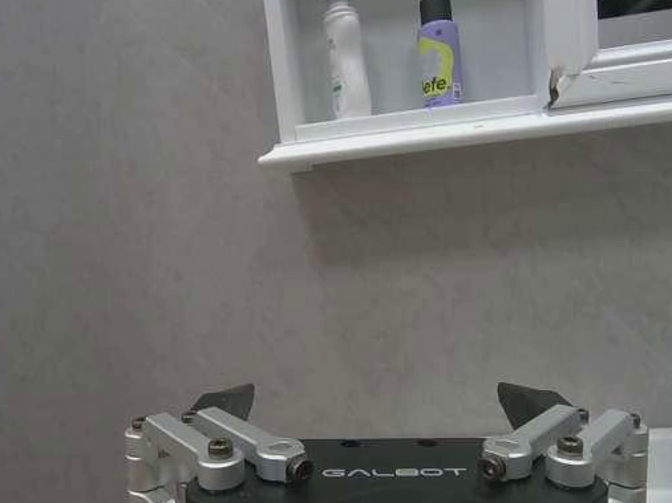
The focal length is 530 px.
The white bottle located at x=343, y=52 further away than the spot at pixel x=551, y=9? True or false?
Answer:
True.
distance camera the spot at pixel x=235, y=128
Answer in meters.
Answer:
0.680 meters, roughly.
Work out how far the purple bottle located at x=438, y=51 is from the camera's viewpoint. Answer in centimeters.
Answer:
Approximately 55.7 centimeters.
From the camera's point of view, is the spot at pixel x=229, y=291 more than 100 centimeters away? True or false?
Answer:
False.
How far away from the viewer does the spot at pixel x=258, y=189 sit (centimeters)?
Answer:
Depth: 68.2 centimeters.
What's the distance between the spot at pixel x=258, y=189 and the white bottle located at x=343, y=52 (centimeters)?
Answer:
roughly 20.5 centimeters
